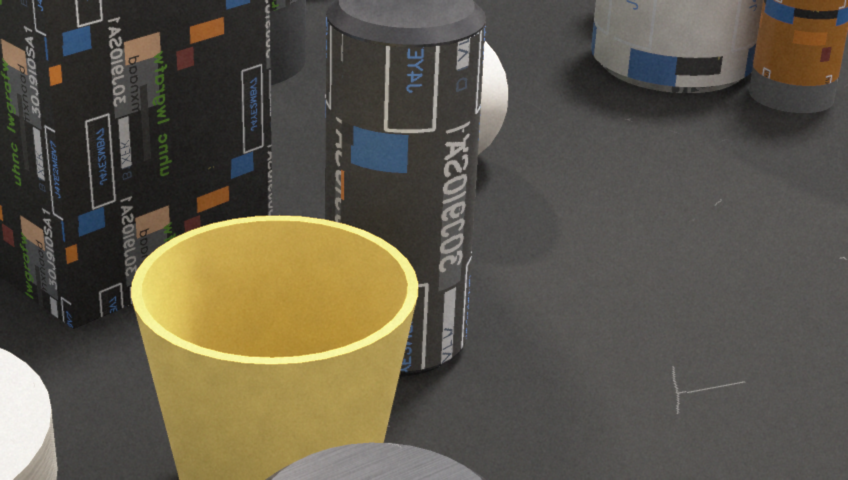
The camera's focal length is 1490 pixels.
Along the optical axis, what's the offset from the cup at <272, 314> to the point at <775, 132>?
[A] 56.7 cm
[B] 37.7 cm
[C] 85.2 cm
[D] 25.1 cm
D
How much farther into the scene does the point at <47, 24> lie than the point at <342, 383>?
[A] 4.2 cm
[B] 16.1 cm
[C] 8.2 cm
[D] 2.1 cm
C
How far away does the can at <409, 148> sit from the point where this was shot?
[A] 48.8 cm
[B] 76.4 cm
A
